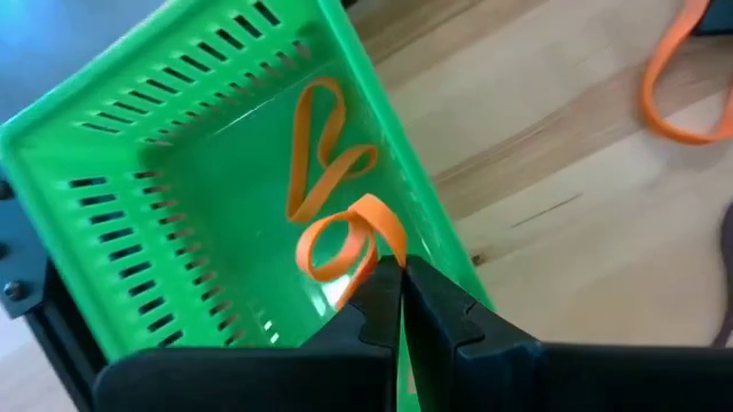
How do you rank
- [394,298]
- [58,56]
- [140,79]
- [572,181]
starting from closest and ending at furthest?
[394,298]
[140,79]
[572,181]
[58,56]

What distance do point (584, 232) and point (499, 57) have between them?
0.07 metres

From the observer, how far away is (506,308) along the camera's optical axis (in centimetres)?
14.8

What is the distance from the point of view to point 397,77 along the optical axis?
0.471ft

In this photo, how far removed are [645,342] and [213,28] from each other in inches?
7.27

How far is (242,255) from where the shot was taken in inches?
6.37

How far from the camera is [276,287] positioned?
0.16 metres

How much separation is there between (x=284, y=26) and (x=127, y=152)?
80 mm

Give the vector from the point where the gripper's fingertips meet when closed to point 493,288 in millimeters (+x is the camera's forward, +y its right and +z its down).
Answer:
(38, 39, 13)

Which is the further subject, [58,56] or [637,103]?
[58,56]

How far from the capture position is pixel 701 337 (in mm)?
136

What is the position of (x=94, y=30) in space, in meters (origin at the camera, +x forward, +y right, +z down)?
(0.167, -0.125, -0.081)

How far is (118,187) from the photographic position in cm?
13.8

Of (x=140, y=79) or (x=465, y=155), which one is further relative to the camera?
(x=465, y=155)

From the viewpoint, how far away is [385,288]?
8.1cm

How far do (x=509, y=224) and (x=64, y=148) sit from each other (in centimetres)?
15.9

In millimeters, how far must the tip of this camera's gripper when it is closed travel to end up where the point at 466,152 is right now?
59

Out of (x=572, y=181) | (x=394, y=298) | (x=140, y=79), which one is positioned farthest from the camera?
(x=572, y=181)

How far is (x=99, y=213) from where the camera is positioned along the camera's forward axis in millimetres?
128

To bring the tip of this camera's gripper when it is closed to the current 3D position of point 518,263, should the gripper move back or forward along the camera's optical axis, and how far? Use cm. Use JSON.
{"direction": "forward", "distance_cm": 3.5}

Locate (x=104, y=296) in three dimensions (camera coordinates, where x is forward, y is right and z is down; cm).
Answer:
(11.7, -8.4, 2.8)

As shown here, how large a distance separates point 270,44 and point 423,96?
0.06m

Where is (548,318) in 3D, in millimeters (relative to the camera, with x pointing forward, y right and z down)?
(145, 71, 43)

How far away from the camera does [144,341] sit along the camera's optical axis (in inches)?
4.80

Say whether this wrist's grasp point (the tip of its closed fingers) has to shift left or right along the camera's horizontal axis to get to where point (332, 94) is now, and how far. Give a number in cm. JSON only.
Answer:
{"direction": "left", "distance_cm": 2.4}

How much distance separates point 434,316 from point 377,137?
0.290 feet
